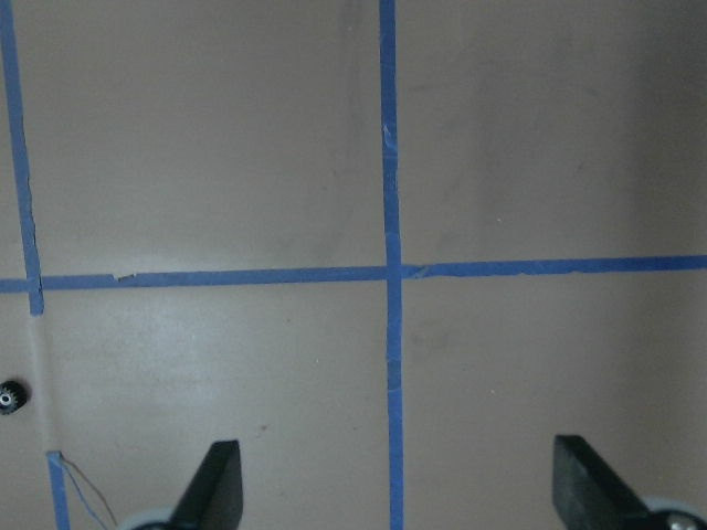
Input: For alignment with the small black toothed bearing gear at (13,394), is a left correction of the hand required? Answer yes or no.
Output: Yes.
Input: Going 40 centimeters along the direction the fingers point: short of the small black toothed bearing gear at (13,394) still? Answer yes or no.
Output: No.
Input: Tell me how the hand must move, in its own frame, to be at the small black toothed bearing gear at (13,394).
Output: Left: 25.3 centimeters, then down: 5.5 centimeters, then forward: 19.3 centimeters.
